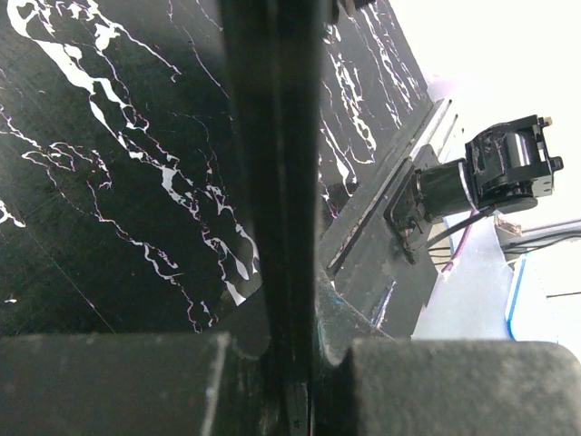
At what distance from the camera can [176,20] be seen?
26.2 centimetres

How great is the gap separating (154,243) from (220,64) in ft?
0.47

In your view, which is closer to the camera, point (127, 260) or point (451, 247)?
point (127, 260)

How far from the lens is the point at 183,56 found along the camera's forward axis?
0.26 meters

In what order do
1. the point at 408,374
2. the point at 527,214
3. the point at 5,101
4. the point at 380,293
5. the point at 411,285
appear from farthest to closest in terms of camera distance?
the point at 527,214 > the point at 411,285 > the point at 380,293 > the point at 5,101 > the point at 408,374

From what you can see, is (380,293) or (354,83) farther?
(354,83)

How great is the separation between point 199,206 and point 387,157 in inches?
10.95

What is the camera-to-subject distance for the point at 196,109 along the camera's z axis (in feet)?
0.84

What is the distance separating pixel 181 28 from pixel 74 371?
275mm

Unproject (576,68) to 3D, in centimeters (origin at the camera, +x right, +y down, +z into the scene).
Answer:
(42.9, -22.5, 56.9)

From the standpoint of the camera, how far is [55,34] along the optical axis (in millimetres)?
199

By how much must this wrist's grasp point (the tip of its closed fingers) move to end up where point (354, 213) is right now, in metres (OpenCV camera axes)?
(0.058, -0.024, 0.223)

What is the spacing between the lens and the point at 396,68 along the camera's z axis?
544 millimetres

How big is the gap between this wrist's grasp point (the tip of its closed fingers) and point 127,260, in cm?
9.8

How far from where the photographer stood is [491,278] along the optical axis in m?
0.63

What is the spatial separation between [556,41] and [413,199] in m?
0.36

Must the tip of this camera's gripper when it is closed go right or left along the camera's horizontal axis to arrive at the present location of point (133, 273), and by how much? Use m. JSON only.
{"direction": "left", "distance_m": 0.082}

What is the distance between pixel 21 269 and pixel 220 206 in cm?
11.3

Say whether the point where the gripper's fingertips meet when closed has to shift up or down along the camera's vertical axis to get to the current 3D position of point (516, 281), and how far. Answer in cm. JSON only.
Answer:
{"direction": "down", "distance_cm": 10.2}

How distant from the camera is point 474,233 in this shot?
2.037 feet

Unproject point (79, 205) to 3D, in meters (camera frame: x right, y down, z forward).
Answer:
(-0.100, -0.006, 0.188)

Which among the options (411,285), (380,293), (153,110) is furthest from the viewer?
(411,285)

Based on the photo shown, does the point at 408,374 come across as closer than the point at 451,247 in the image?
Yes

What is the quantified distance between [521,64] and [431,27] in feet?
0.50

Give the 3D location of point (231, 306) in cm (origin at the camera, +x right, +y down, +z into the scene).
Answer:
(-3.5, 5.4, 23.9)

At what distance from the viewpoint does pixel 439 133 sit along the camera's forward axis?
24.18 inches

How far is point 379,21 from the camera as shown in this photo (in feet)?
1.77
